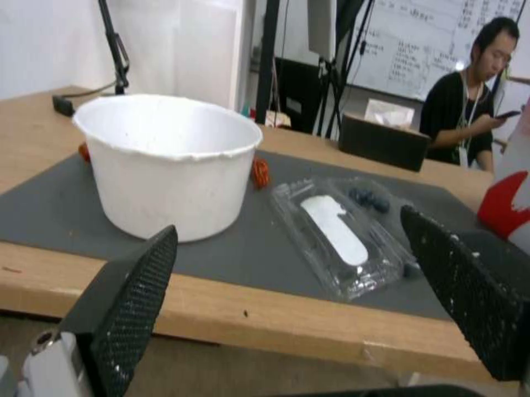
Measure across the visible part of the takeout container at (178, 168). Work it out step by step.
True size ≈ 17.7 cm
Opposite edges: (91, 161), (248, 175)
Size in the image = √((248 - 91)² + (175 - 161)²) = 158 px
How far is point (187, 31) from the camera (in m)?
0.730
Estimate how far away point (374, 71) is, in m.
2.491
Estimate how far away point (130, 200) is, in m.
0.289
